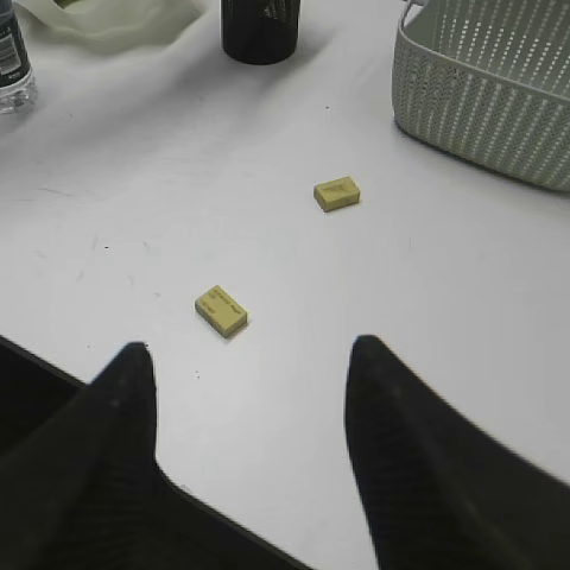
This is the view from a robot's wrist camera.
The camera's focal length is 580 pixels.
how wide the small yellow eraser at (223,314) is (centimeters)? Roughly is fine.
Just about 2 centimeters.
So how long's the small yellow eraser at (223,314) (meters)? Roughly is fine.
Best guess, 0.03 meters.
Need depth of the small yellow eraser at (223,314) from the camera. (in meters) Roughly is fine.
The small yellow eraser at (223,314) sits about 0.38 meters away.
